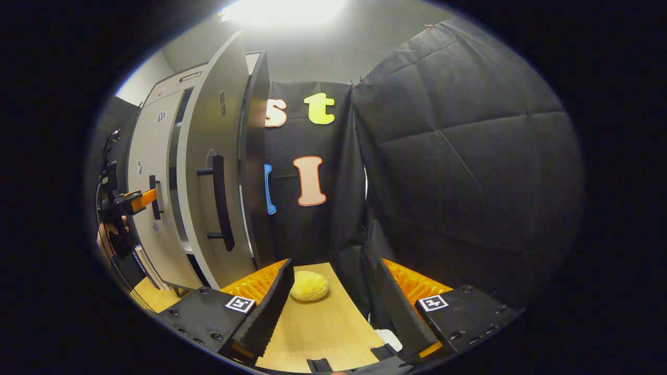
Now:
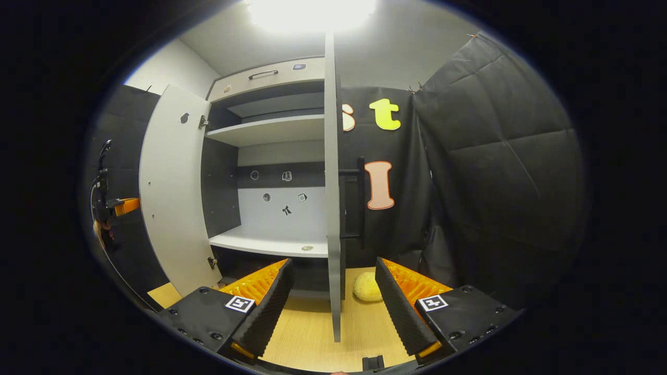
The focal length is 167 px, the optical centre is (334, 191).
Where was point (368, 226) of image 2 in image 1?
[299, 222]
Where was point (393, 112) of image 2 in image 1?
[328, 106]
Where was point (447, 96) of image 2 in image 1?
[384, 88]
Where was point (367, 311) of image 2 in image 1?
[305, 311]
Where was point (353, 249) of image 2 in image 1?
[289, 247]
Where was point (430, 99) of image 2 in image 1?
[366, 92]
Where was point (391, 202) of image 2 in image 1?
[322, 198]
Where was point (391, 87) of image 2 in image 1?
[332, 81]
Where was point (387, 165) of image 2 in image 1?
[318, 160]
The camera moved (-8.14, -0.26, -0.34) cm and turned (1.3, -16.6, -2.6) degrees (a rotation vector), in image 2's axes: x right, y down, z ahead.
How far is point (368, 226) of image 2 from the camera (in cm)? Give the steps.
Match in image 1: (299, 222)
Lens distortion: small
Without the rotation = (299, 222) rotated by (-1.3, 16.6, 2.6) degrees = (346, 225)
Disparity in x = 346 - 368 = -22 px
Pixels from centre = 346 - 334 = 12 px
Depth = (focal length × move right - pixels from centre × move ahead) / disparity = (167 × (-8.14) - 12 × (-0.34)) / (-22) = (-1359.38 - (-4.08)) / (-22) = -1355.3 / (-22) = 61.6 cm
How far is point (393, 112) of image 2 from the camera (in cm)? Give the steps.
Match in image 1: (328, 106)
Lens distortion: too large to triangulate
Estimated depth ≈ 61.1 cm
